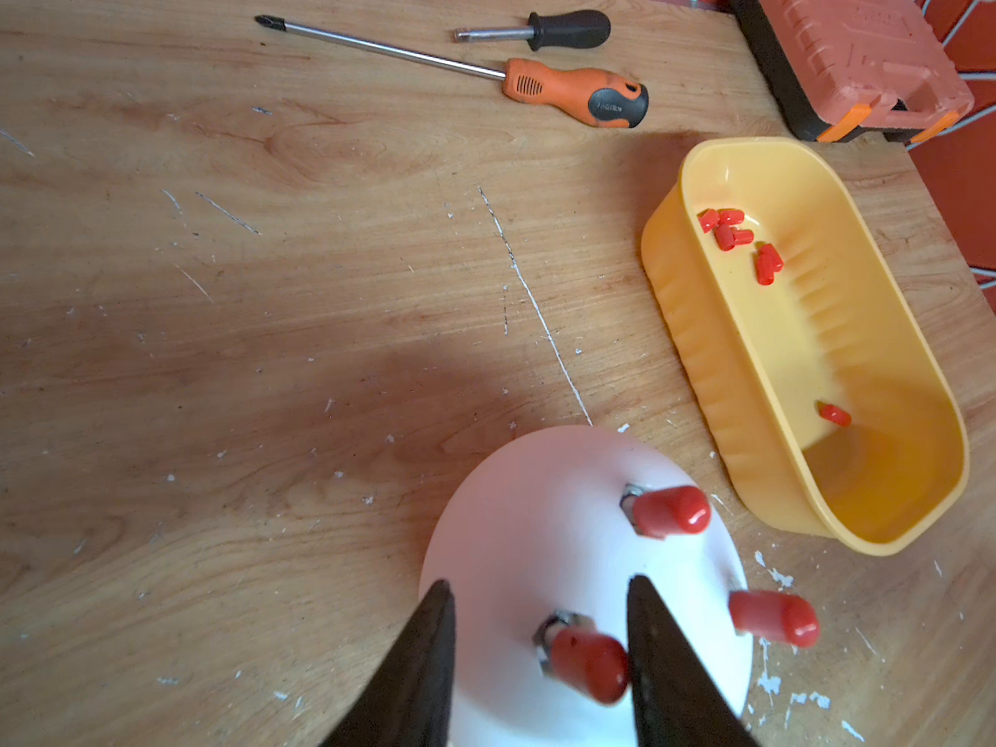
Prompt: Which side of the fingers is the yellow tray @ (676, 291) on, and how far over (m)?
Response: Right 0.091 meters

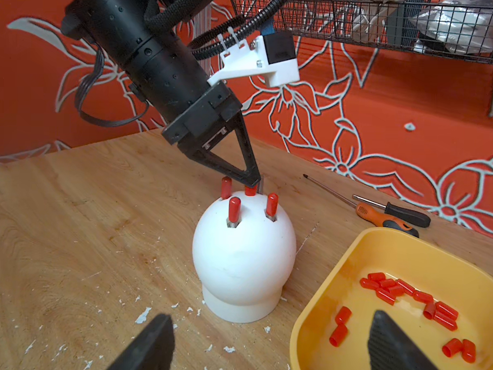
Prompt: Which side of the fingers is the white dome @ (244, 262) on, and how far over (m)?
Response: Left 0.029 meters

